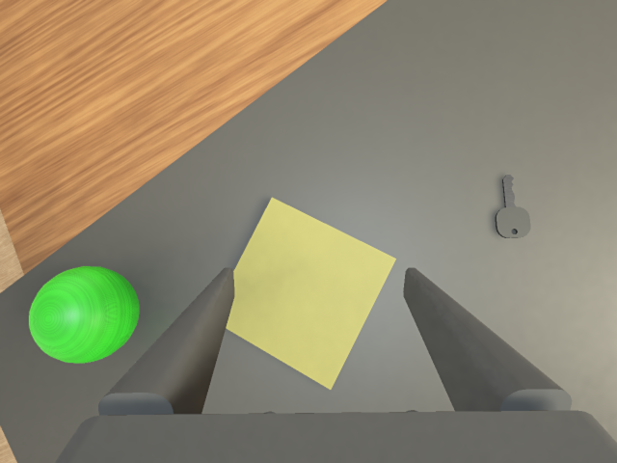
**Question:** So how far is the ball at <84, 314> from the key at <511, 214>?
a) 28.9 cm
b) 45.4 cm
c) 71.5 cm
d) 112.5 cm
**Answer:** a

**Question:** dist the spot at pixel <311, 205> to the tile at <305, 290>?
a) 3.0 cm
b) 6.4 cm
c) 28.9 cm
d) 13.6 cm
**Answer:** b

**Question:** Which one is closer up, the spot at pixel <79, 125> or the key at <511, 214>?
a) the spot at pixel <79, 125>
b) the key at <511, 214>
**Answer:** b

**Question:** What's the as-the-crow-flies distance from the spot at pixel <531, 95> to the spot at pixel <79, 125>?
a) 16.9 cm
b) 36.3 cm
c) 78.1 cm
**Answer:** b

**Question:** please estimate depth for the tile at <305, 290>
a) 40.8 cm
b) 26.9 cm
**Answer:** b

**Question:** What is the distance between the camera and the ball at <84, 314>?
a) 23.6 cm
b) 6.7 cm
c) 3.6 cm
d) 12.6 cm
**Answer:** a

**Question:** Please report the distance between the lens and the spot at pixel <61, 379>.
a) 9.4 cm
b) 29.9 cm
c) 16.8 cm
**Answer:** b

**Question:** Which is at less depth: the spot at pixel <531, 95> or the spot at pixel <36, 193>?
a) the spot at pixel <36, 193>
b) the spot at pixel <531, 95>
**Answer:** b

